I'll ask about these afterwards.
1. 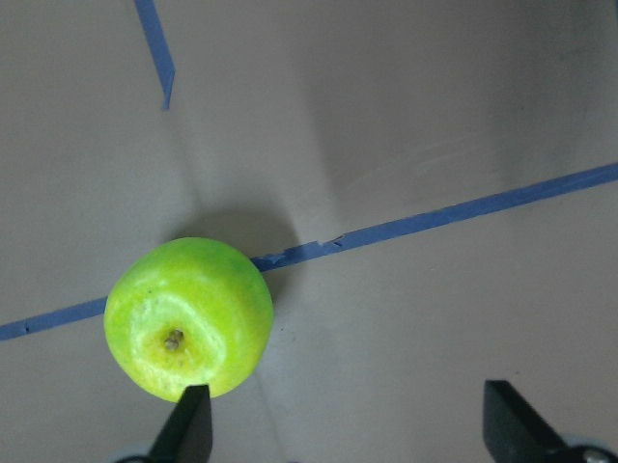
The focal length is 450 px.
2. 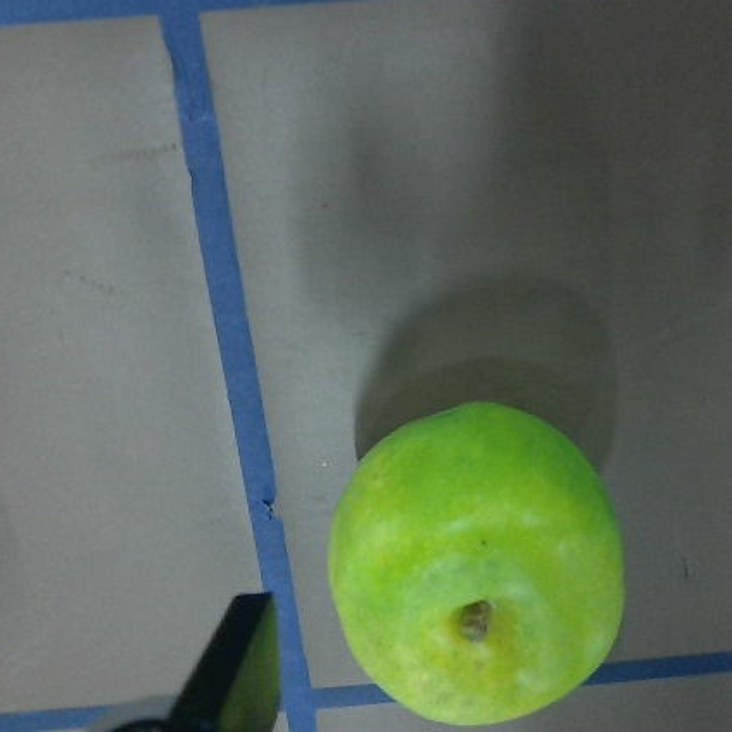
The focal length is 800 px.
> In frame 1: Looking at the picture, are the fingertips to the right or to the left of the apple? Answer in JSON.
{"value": "right"}
